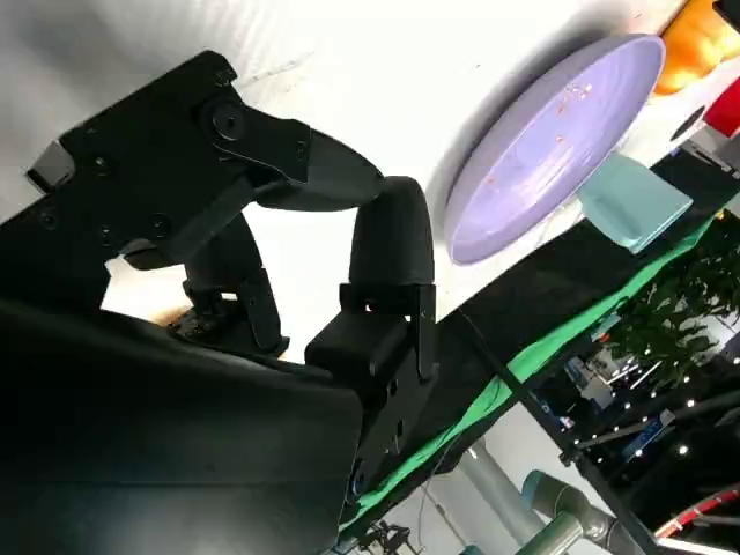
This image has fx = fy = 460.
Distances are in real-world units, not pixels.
How far is point column 476, row 150 located from point column 664, row 470? Tell me briefly.

Looks like 17.2 feet.

How far is point column 486, row 75 located from point column 667, row 483? Tell me briefly.

Looks like 17.5 feet.

How far is point column 681, row 276 located from point column 627, row 325? Tell me briefly.

Looks like 1.9 feet.

camera to point column 681, row 276 distance pls
Tell me briefly.

About 12.0 feet from the camera.

I want the one farther from the camera, point column 476, row 150 or point column 627, row 325. Tell me briefly.

point column 627, row 325

Depth estimate for point column 667, row 483, please. Answer in a sentence.

That's 14.1 feet.

What's the depth of point column 717, row 281 in this frame? Tell me briefly.

Looks like 11.6 feet.

What distance is point column 486, row 75 from the camera at? Answer in a sentence.

It's about 0.8 feet away.

